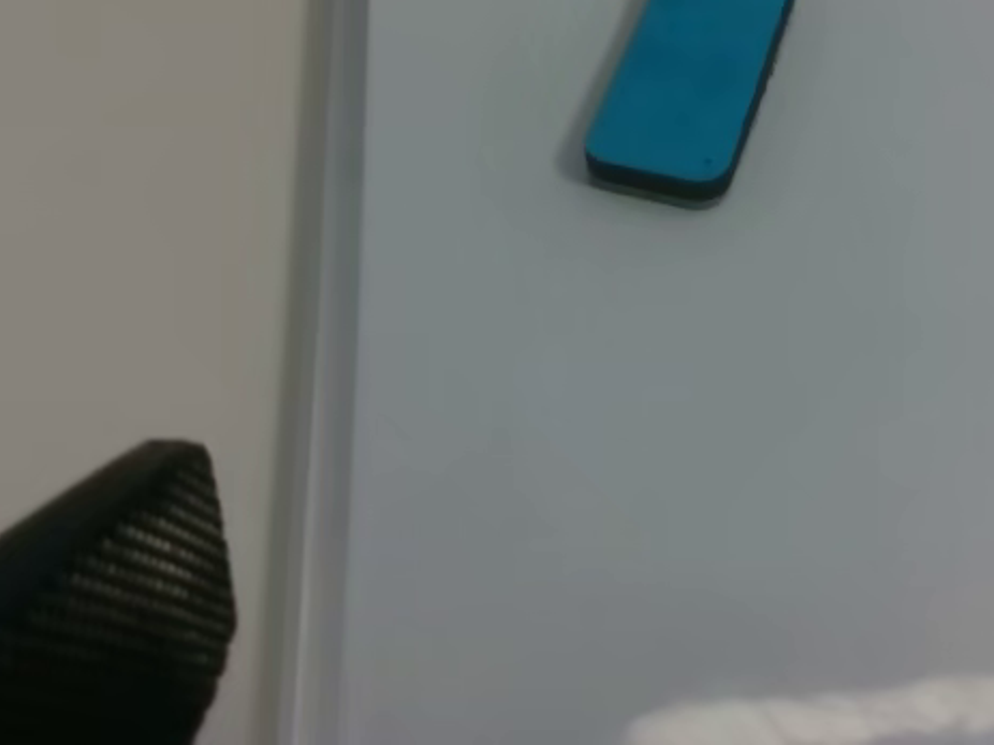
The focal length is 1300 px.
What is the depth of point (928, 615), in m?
0.327
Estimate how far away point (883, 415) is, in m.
0.363
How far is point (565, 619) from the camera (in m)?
0.331
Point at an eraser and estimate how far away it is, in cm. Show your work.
Position in the image: (694, 67)
Opposite edges: (626, 41), (763, 90)
Size in the image = √((763 − 626)² + (90 − 41)²) = 145 px
Real size ≈ 4.7 cm
Distance from the camera = focal length × real size / size in the image = 1300 × 4.7 / 145 = 42.1 cm
